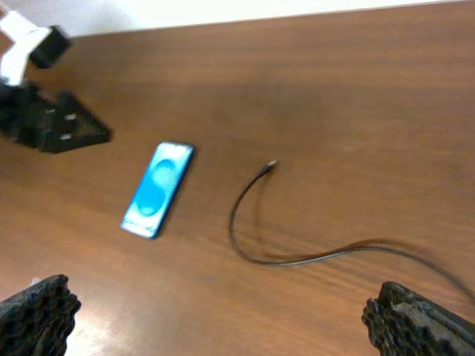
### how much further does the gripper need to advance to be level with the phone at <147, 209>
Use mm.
365 millimeters

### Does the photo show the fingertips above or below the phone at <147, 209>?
below

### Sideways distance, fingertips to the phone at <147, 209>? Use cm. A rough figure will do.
left 12 centimeters

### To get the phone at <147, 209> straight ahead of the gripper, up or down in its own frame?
down

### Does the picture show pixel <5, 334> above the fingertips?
no

